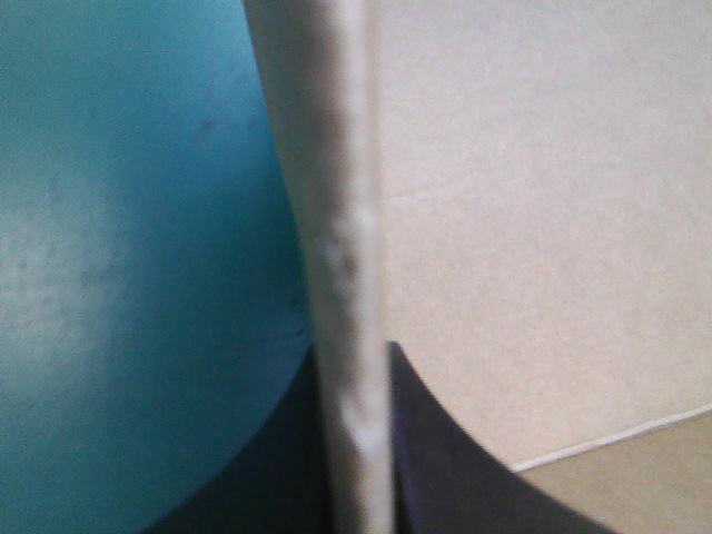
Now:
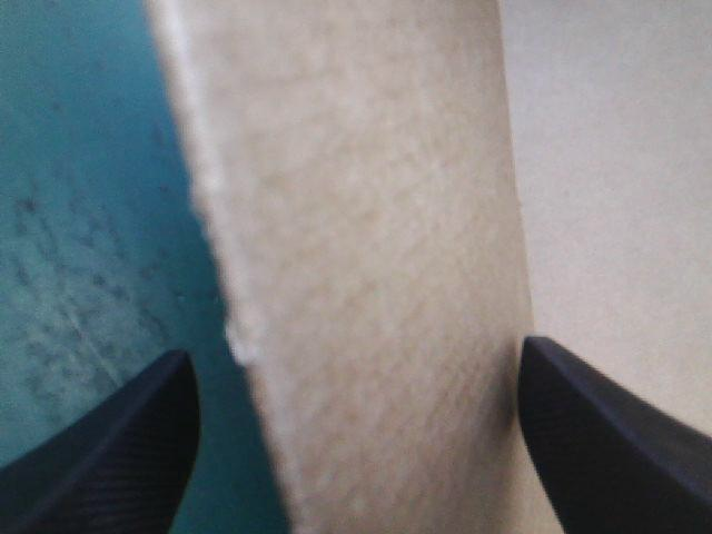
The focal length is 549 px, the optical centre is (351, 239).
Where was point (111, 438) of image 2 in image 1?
on the gripper
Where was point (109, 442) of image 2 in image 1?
on the gripper
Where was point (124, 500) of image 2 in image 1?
on the gripper
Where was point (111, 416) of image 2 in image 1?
on the gripper
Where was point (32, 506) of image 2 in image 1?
on the gripper
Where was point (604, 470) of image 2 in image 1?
on the gripper
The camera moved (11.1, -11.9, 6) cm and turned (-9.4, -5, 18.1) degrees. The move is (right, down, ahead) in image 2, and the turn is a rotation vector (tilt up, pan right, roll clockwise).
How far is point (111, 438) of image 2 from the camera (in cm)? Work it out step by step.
Same point in image 1: it moves with the camera, so can't triangulate
Estimated depth ≈ 8.3 cm
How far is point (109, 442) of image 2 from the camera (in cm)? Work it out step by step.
Same point in image 1: it moves with the camera, so can't triangulate
Estimated depth ≈ 8.2 cm
